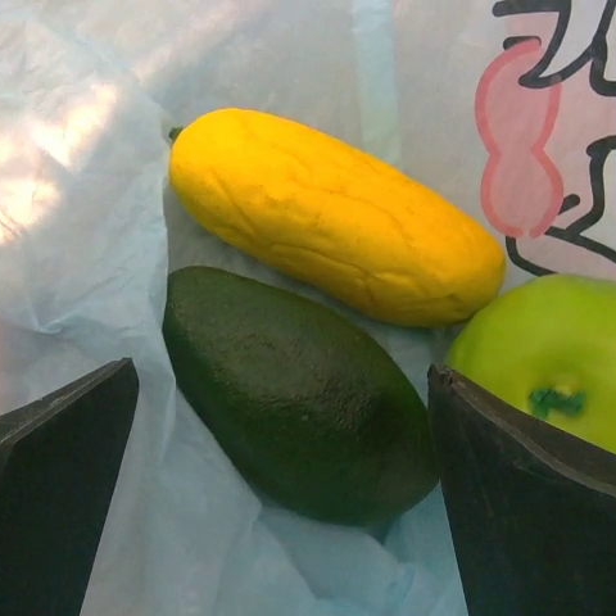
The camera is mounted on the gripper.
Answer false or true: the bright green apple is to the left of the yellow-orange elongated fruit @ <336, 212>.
False
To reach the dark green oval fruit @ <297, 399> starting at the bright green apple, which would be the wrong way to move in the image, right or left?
Right
